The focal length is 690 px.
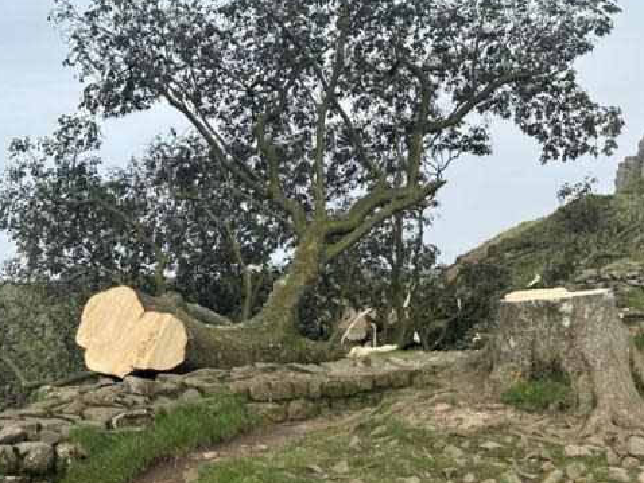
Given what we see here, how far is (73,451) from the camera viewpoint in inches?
297

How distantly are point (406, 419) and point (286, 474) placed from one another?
2277mm

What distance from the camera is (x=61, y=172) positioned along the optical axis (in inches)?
730

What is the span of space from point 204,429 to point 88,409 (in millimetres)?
1442

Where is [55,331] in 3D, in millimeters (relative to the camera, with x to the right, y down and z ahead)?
(-6498, 2217, 17200)

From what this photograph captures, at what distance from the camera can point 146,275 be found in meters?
19.3

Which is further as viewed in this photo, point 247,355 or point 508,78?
point 508,78

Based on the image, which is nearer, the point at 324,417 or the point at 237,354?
the point at 324,417

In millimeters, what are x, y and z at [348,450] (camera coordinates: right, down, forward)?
(293, 2331, 7638)

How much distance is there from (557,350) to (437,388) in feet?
5.94

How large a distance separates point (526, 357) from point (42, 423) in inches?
234

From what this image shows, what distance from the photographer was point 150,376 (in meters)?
10.8

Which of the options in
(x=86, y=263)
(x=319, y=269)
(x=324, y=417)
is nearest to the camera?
(x=324, y=417)

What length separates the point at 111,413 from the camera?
8.35m

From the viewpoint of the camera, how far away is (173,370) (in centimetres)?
1076

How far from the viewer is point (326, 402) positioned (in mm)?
10295

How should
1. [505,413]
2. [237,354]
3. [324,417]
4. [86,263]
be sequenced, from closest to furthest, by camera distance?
1. [505,413]
2. [324,417]
3. [237,354]
4. [86,263]

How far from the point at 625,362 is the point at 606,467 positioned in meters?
2.13

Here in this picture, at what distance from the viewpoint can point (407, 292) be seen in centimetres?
2203

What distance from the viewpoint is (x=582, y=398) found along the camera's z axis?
26.9 ft

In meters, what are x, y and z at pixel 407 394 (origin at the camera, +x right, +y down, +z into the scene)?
(1.19, 2.13, 9.50)

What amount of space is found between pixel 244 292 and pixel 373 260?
418cm

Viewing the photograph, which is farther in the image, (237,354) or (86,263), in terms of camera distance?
(86,263)
